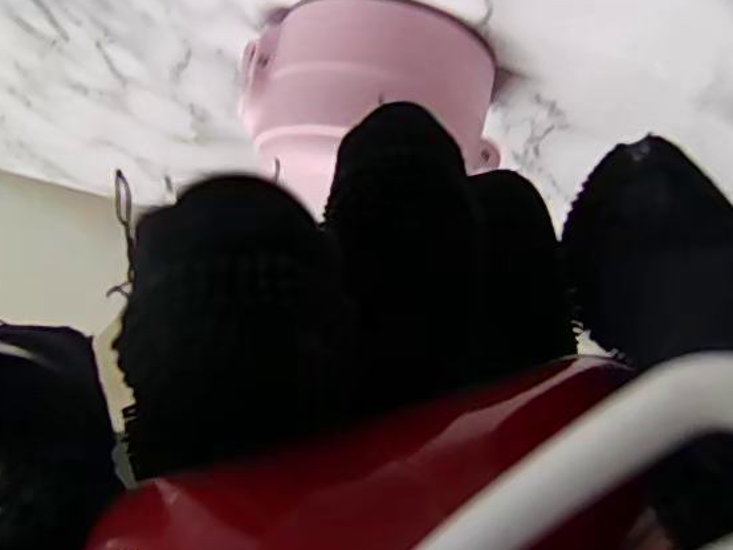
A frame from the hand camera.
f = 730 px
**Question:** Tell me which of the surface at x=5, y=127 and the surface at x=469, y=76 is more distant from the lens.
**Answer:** surface at x=5, y=127

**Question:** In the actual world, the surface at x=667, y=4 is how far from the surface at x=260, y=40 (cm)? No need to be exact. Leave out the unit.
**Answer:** 11

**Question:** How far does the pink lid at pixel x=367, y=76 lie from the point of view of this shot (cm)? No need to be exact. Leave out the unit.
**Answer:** 18

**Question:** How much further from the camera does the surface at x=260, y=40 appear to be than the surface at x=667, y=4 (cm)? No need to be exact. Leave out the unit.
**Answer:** 4

